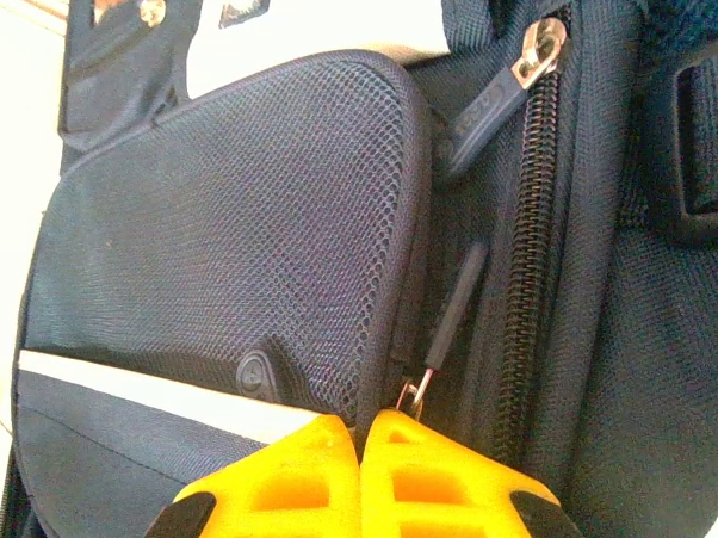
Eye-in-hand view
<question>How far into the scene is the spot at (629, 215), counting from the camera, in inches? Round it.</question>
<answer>I'd estimate 3 inches.</answer>
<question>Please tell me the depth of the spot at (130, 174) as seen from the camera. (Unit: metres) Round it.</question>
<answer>The depth is 0.18 metres.</answer>
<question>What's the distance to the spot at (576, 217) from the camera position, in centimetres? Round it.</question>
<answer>9 centimetres, roughly.</answer>
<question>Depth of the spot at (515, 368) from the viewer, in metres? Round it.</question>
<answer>That's 0.09 metres.</answer>
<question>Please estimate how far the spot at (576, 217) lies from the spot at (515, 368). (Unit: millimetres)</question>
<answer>It's about 30 millimetres.</answer>
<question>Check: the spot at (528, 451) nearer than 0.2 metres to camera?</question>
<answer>Yes.</answer>
